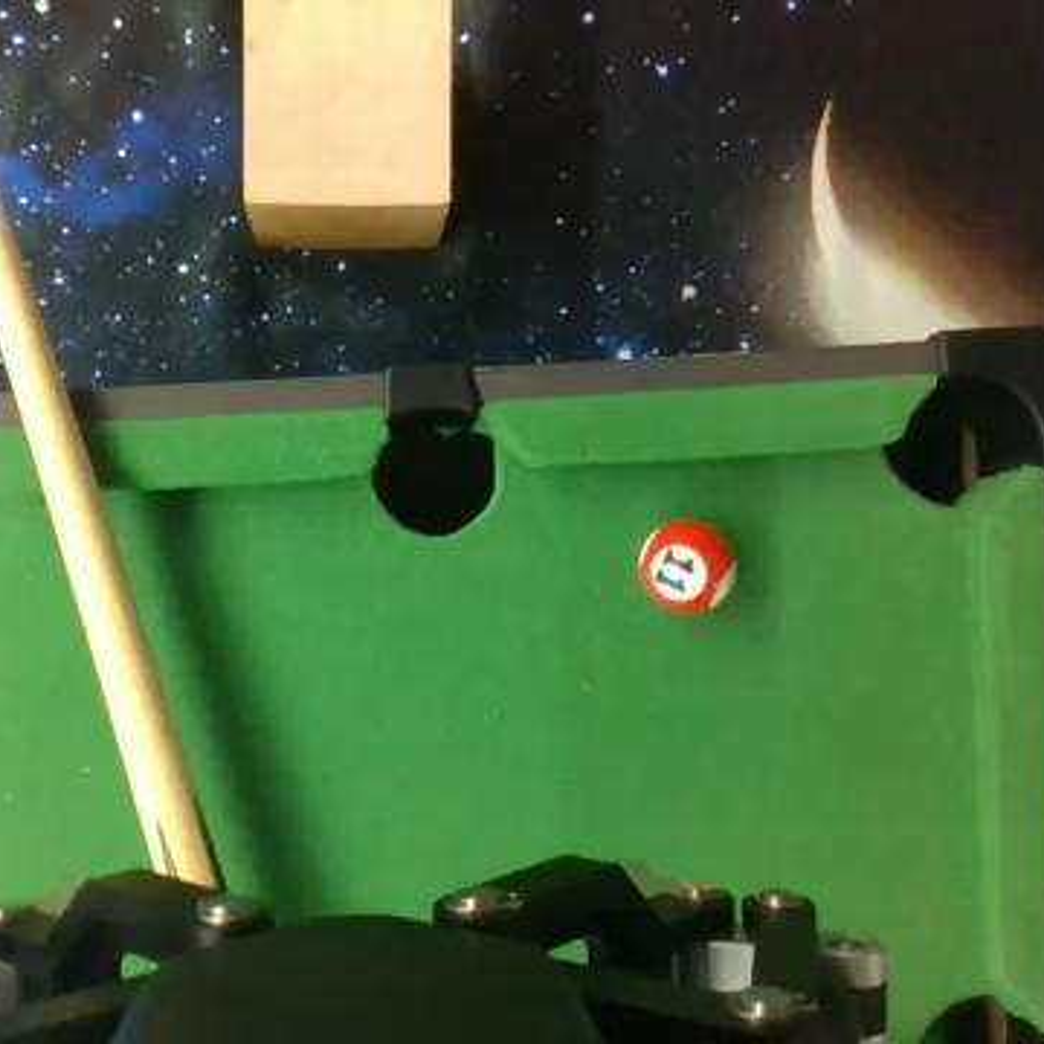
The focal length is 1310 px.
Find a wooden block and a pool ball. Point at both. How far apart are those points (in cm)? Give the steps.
Wooden block: pixel (346, 56), depth ≈ 35.7 cm
Pool ball: pixel (688, 555), depth ≈ 34.2 cm
Gap in the image plane ≈ 16.2 cm
Depth gap = 35.7 - 34.2 = 1.5 cm
Distance = √(gap in the image plane² + depth gap²) = √(16.2² + 1.5²) = 16.3 cm
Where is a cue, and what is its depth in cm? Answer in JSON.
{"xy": [152, 749], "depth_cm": 33.3}
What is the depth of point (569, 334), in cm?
41.6
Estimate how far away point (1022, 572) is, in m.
0.352
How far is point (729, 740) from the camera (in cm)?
36.6
